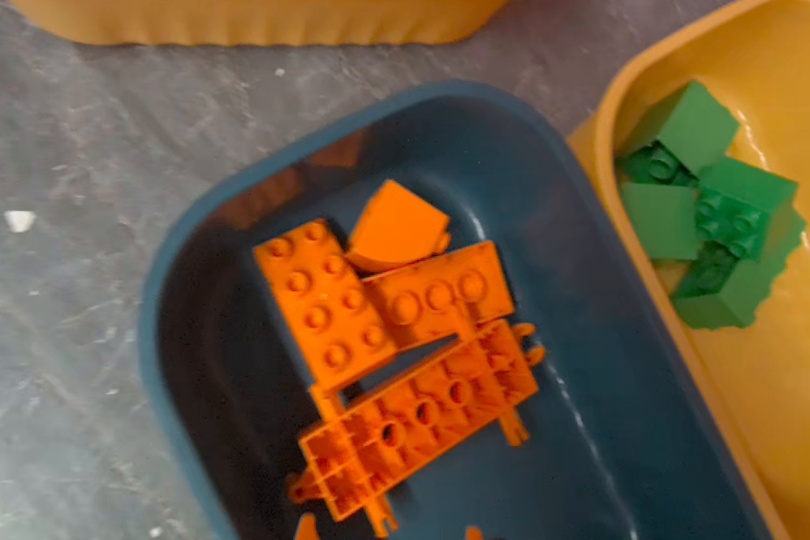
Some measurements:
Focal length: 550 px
width of the orange lego seen at (401, 231) in centimeters? Number only.
Answer:
3.0
